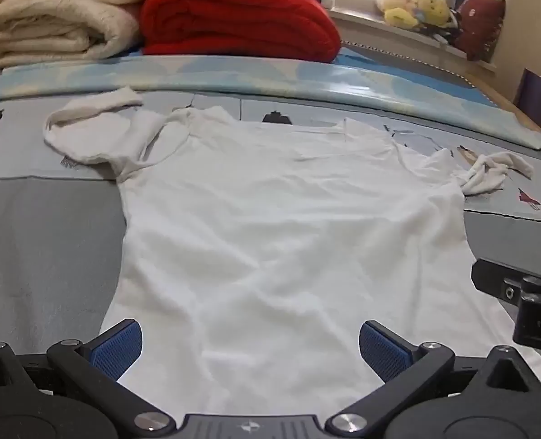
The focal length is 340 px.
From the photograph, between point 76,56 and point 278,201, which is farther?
point 76,56

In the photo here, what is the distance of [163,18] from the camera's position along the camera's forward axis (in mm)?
792

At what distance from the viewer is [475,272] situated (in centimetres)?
17.6

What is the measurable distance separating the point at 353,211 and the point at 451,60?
1.47 m

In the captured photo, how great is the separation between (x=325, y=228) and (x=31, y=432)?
0.36m

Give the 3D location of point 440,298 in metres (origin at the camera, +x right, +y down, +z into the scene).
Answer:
(0.191, 0.085, 0.334)

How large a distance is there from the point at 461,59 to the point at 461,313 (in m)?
1.57

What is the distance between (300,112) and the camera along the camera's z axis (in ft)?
2.21

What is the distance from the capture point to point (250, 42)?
0.88 m

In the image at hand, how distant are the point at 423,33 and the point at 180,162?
154.7cm

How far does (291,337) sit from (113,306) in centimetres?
16.4

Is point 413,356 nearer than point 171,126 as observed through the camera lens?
Yes

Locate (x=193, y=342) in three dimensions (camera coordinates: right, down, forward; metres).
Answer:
(-0.063, 0.102, 0.260)

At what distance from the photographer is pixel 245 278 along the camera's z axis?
1.051 ft

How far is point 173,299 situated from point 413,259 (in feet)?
0.90

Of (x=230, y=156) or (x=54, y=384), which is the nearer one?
(x=54, y=384)

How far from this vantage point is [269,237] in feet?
1.19

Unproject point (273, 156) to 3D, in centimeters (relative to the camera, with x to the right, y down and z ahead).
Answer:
(0.5, -9.5, 50.2)

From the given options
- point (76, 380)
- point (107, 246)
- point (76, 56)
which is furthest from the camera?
point (76, 56)

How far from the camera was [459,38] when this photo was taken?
53.18 inches

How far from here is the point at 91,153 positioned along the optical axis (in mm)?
460

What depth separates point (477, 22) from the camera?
1.23 meters

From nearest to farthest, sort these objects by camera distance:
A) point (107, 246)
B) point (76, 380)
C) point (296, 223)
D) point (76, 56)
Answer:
point (76, 380) < point (107, 246) < point (296, 223) < point (76, 56)
